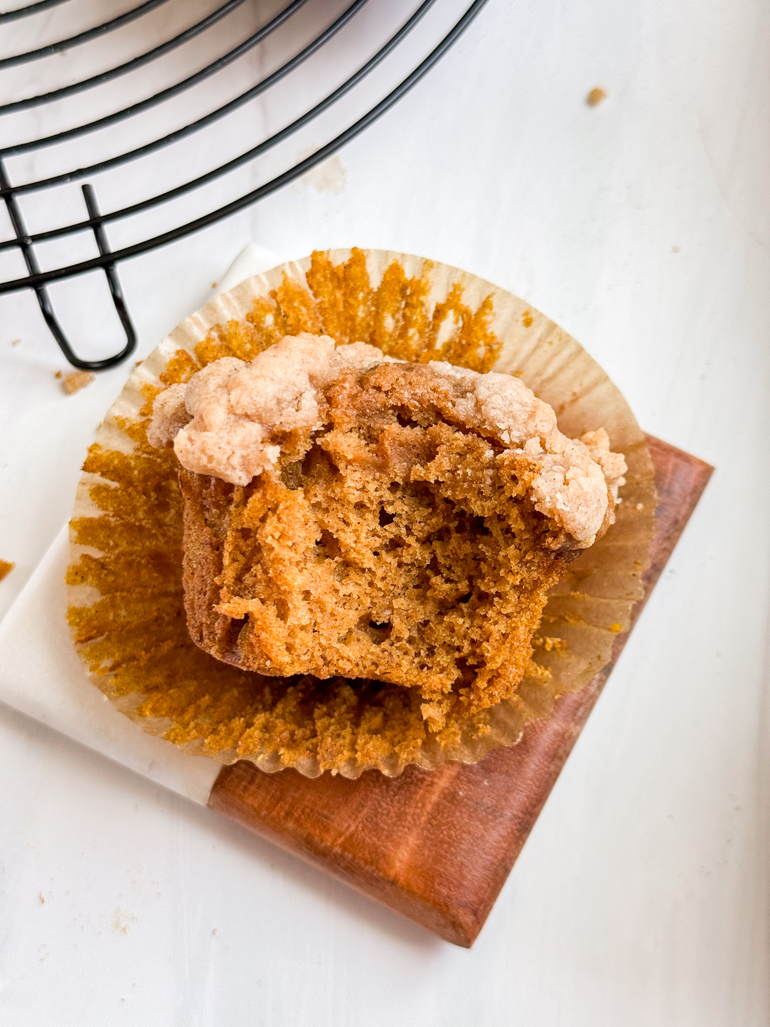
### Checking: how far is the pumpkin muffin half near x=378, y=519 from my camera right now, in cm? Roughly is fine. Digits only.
21

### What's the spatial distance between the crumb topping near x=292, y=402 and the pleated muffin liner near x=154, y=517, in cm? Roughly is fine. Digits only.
4

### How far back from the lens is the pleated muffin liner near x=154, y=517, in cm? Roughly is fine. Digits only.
24

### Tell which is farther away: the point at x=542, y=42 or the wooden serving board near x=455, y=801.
point at x=542, y=42

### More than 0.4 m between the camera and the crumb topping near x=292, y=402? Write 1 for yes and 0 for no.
0

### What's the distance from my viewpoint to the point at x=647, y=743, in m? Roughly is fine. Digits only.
0.27

